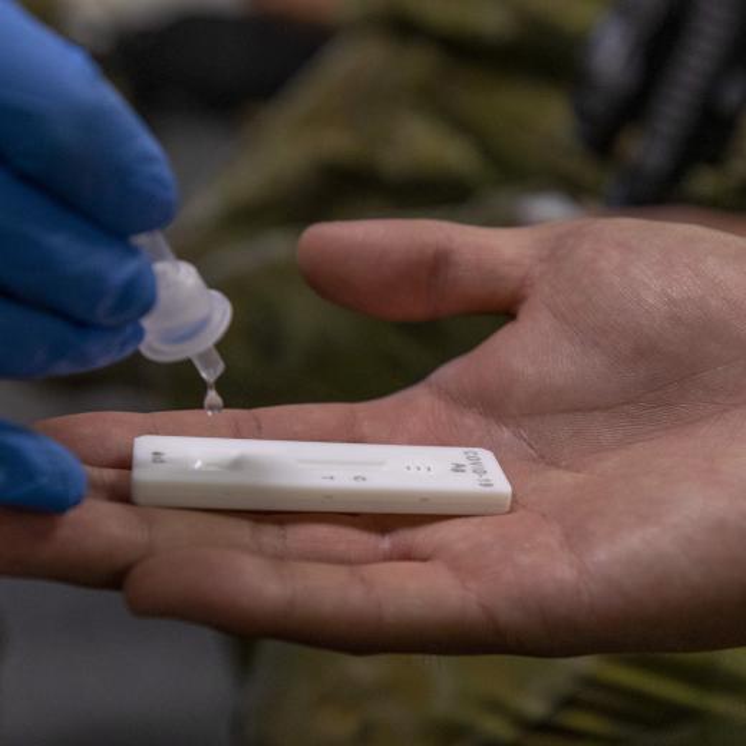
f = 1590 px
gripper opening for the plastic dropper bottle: 1.5 centimetres.
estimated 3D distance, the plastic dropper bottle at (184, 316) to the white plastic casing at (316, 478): 4.0 centimetres.
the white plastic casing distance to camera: 29.2 centimetres.
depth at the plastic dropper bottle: 27.7 centimetres.
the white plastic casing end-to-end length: 6.9 centimetres.
